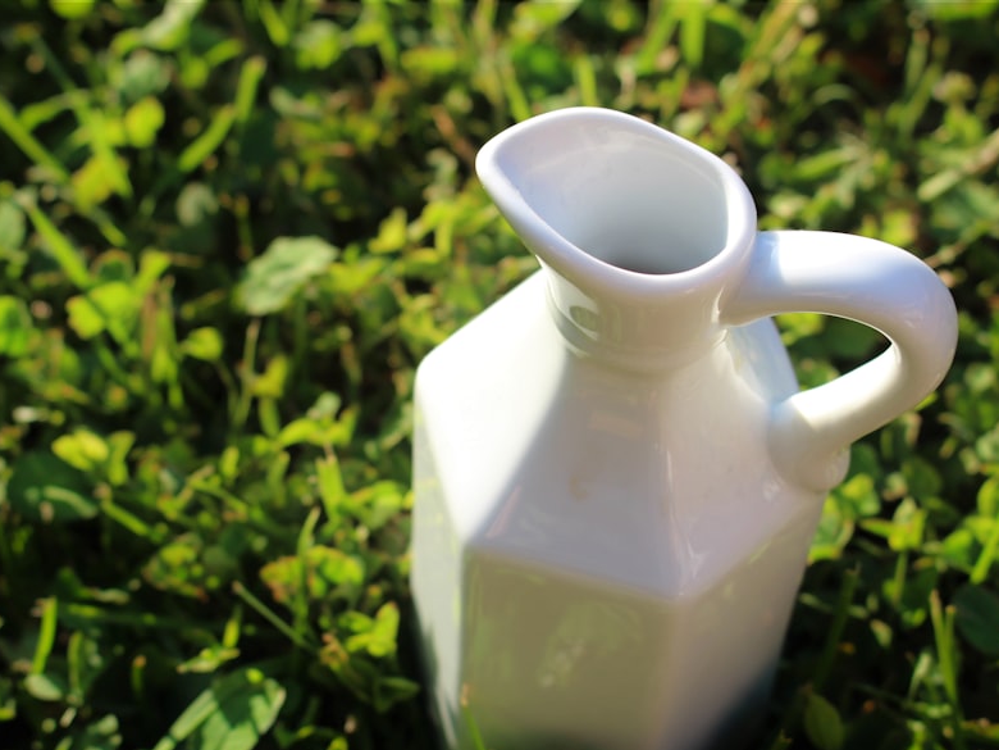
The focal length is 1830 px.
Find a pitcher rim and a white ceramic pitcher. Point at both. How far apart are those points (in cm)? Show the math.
Pitcher rim: pixel (583, 258), depth ≈ 31.0 cm
White ceramic pitcher: pixel (637, 446), depth ≈ 34.0 cm
Difference across the image ≈ 3.5 cm
Depth difference = 34.0 − 31.0 = 3.0 cm
Total distance = √(difference across the image² + depth difference²) = √(3.5² + 3.0²) = 4.6 cm
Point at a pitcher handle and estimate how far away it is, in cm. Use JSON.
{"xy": [863, 301], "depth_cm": 32.1}
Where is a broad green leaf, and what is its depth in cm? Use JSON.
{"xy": [235, 726], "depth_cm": 42.5}
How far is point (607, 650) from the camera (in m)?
0.363
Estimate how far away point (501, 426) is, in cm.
35.3
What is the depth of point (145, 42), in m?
0.576
